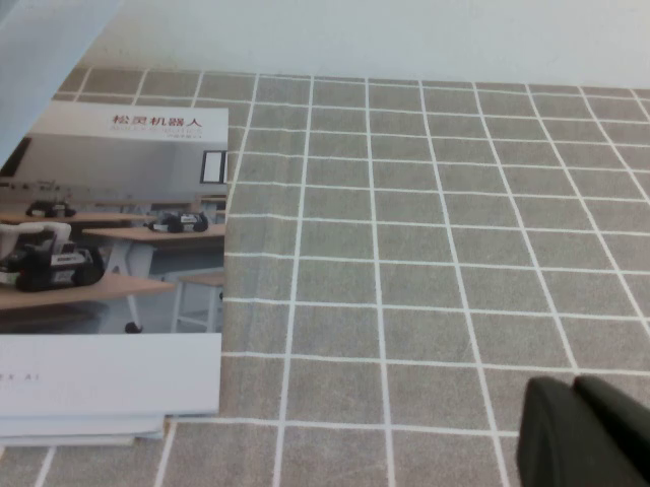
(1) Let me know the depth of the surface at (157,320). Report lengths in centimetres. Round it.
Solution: 32 cm
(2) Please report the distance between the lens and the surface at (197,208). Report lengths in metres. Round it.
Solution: 0.40 m
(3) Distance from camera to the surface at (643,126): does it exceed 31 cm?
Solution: yes
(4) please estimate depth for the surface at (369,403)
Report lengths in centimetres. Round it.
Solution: 30 cm
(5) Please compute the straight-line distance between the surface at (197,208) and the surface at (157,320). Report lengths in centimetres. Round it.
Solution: 10 cm
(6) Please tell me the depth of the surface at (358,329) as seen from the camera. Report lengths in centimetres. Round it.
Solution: 33 cm
